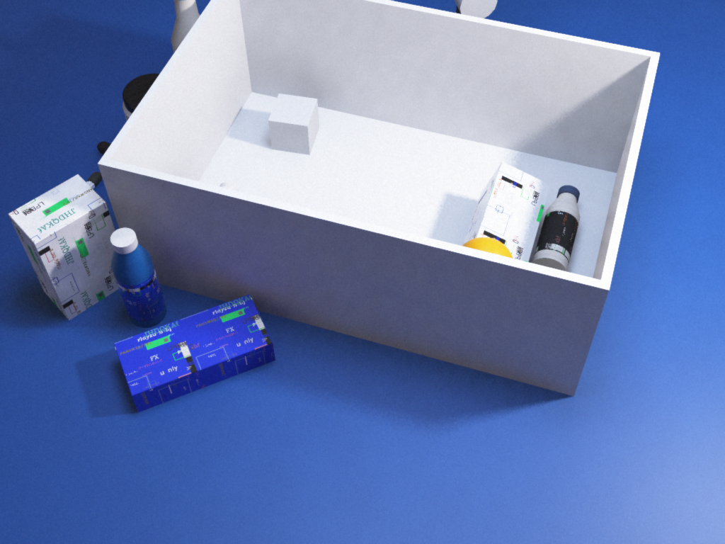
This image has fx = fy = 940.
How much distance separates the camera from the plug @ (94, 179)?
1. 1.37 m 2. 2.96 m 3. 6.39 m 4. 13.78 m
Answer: 1
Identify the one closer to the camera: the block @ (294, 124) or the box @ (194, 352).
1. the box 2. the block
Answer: 1
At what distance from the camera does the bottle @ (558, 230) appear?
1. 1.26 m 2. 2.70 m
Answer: 1
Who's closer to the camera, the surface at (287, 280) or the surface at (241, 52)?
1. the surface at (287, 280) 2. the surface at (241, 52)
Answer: 1
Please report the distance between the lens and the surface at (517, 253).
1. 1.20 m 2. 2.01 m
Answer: 1
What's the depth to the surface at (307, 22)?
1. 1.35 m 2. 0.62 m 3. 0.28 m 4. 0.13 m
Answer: 1
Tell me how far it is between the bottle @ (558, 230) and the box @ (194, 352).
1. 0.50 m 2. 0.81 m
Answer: 1
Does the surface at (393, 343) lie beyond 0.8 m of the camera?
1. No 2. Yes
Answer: 2
